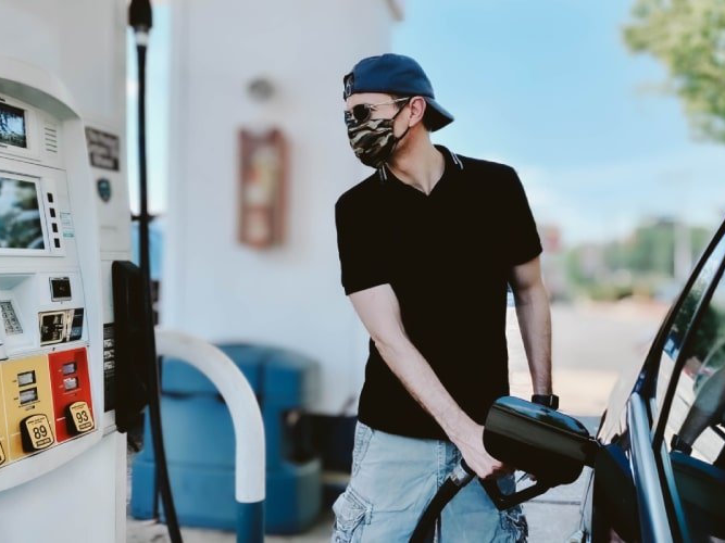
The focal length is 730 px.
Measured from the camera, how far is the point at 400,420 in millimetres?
1618

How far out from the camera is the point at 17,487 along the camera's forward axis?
176cm

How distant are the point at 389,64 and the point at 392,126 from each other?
13 centimetres

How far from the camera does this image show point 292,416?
3859mm

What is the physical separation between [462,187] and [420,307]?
0.92 feet

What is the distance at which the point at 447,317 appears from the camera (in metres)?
1.59

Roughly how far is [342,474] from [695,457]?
9.31 feet

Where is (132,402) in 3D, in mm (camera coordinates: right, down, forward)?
(-667, 379, 2104)

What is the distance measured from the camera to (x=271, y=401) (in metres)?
3.81

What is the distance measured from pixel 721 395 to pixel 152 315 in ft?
5.26

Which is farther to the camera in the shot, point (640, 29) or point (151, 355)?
point (640, 29)

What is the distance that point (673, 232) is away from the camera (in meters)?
22.5

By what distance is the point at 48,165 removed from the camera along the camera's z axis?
1.88 meters

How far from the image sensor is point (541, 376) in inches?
66.0

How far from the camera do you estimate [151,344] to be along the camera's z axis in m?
2.23

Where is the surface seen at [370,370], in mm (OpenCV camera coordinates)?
(18, 232, 1699)

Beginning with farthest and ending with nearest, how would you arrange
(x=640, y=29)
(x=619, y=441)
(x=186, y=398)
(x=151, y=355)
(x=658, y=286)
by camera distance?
(x=658, y=286), (x=640, y=29), (x=186, y=398), (x=151, y=355), (x=619, y=441)

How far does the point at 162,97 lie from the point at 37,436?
3.19 metres

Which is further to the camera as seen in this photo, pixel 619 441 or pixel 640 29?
pixel 640 29

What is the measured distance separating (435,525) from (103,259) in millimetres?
1166

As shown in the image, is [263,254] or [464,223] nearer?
[464,223]

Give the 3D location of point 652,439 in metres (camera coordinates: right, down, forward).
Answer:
(0.57, 0.33, 1.42)

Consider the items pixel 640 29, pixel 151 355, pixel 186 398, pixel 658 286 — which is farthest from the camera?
pixel 658 286
